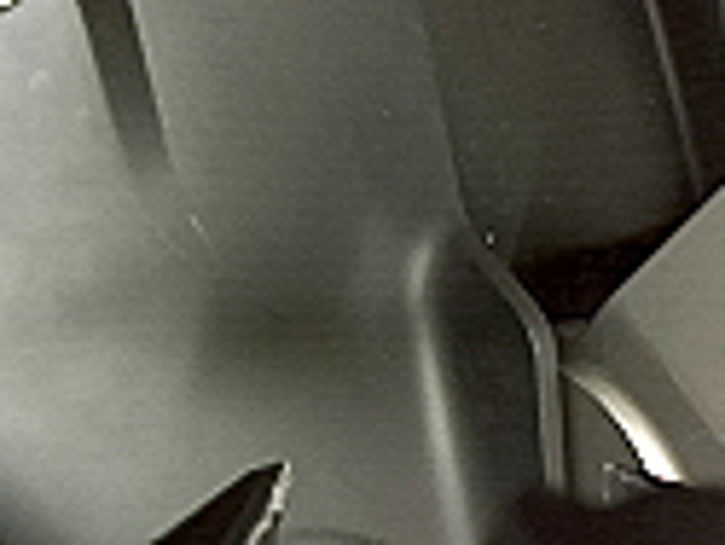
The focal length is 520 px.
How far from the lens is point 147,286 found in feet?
0.678

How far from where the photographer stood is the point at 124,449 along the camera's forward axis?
205mm

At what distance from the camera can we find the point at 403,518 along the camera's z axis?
0.252 metres

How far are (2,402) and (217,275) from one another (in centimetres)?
9.2

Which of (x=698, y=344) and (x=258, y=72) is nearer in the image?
(x=698, y=344)

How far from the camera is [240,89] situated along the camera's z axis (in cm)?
22.0

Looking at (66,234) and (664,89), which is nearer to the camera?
(66,234)

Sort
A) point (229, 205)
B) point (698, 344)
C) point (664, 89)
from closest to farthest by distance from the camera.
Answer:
point (698, 344) < point (229, 205) < point (664, 89)

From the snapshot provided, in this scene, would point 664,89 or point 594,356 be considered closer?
point 594,356

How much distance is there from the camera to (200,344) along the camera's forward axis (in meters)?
0.215

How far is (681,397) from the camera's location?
17.5 centimetres

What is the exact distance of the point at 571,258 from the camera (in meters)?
0.317

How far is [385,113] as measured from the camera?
23.9 centimetres

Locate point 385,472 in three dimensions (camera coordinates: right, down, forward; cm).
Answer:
(1.1, 9.7, 24.8)

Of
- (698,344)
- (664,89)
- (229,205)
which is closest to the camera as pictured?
(698,344)

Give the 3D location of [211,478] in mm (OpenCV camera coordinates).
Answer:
(-65, 89, 219)

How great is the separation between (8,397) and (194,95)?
13.7 cm

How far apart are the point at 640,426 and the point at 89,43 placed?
0.821 feet

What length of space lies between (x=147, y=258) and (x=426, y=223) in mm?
123

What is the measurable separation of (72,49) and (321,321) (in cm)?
14.6

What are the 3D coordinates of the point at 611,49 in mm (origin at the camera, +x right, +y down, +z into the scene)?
(152, -136, 318)

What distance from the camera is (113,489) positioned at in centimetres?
20.4

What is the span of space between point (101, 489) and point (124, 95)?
15.7 centimetres
